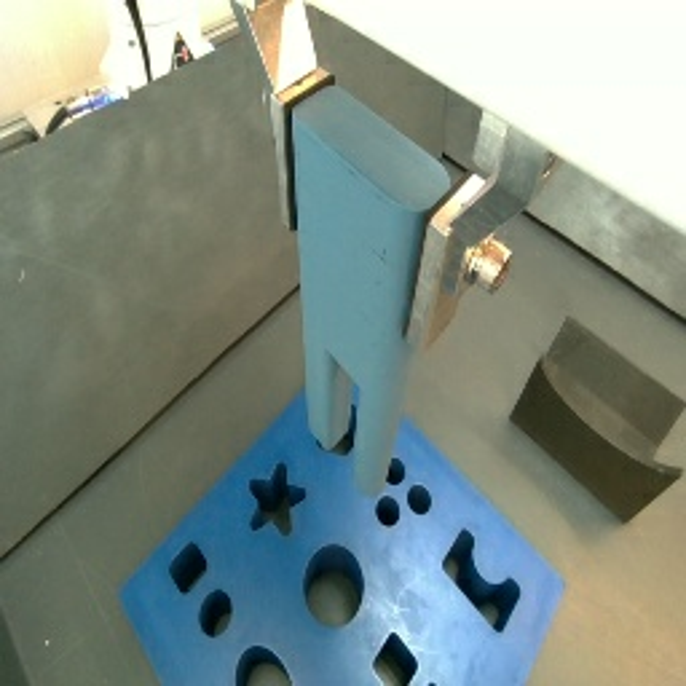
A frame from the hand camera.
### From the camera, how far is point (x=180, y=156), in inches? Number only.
16.5

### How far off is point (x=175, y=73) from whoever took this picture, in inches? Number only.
15.9

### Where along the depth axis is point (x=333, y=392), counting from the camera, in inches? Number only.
8.3

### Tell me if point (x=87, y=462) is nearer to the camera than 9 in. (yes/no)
No

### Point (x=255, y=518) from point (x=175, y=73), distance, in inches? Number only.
12.7

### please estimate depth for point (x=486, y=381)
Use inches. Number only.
17.7

